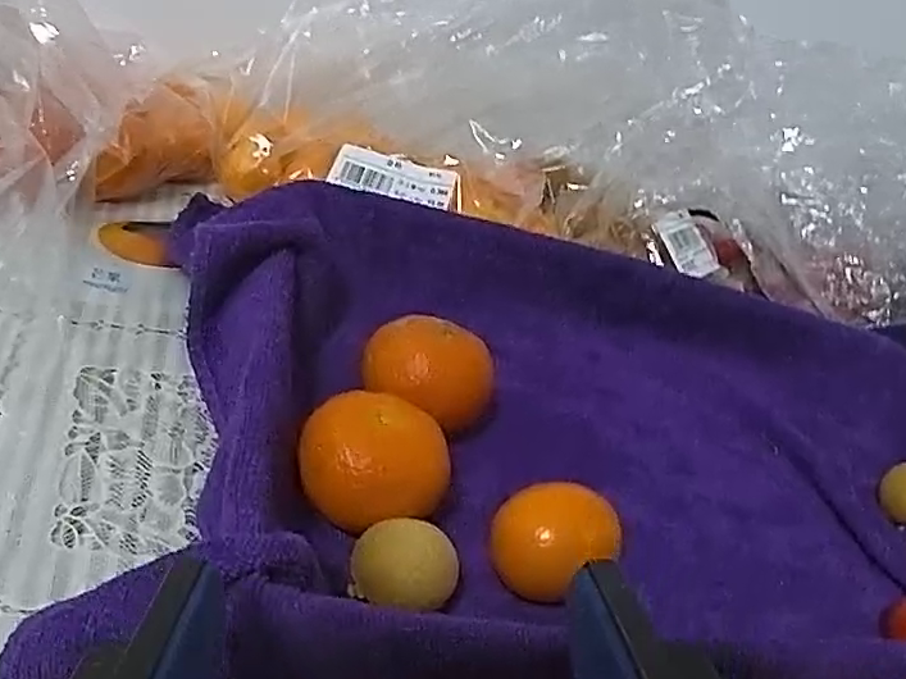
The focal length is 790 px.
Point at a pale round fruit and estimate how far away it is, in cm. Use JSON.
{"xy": [404, 566], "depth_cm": 18.1}
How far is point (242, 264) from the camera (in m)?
0.246
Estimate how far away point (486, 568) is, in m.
0.210
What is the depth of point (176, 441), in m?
0.225
